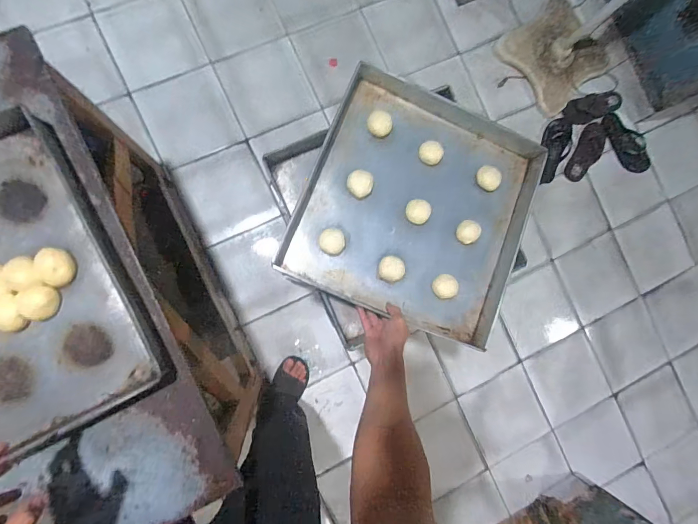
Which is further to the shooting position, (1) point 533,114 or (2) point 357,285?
(1) point 533,114

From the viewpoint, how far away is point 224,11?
1402 millimetres

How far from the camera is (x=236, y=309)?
1.343 metres

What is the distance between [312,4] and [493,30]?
727mm

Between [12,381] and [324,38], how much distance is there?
4.685 ft

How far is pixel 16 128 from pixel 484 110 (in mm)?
1443

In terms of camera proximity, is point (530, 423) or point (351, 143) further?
point (530, 423)

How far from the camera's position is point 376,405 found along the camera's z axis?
22.36 inches

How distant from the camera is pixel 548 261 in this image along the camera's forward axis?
1516mm

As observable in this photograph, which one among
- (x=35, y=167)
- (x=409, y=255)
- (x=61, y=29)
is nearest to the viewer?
(x=35, y=167)

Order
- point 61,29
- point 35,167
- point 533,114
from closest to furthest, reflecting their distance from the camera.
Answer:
point 35,167 → point 61,29 → point 533,114

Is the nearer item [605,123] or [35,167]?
[35,167]

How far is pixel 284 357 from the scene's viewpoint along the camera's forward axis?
4.410ft

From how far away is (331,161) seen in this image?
0.806 m

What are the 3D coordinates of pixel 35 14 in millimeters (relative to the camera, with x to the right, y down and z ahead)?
(-1069, -841, 1298)

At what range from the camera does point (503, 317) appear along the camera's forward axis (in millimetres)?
1502

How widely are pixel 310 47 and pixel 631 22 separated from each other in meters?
1.243

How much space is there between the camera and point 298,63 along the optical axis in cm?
141.1

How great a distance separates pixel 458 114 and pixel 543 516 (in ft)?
4.782

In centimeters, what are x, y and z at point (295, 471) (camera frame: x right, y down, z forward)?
(-11.4, 44.2, 80.2)

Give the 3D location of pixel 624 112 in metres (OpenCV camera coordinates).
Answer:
(1.245, -0.673, 1.721)

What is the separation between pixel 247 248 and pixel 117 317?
755 millimetres

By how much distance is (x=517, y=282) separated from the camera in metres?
1.515
